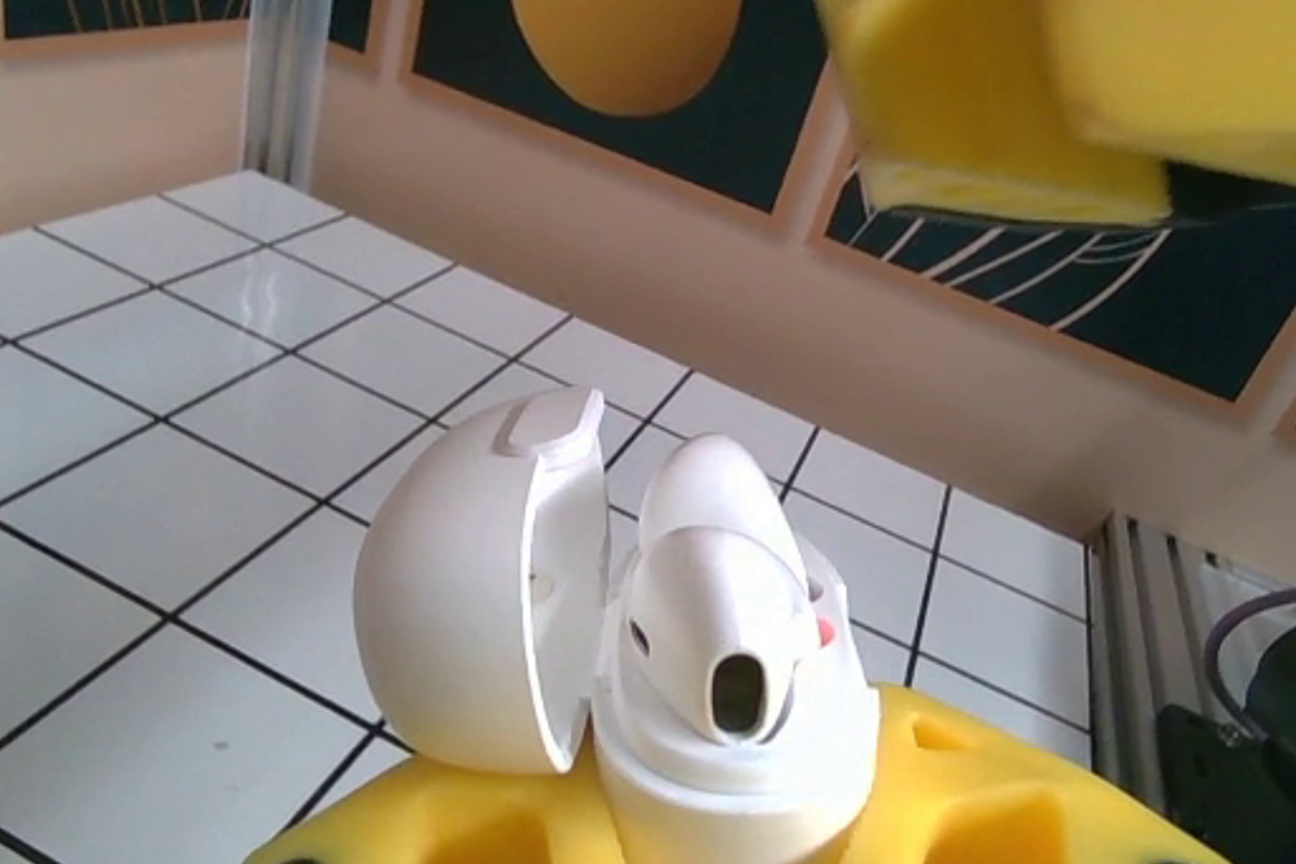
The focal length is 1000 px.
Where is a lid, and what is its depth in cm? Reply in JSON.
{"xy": [483, 562], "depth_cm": 6.7}
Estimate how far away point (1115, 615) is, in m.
0.63
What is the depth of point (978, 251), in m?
0.70
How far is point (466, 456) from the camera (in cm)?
7.6
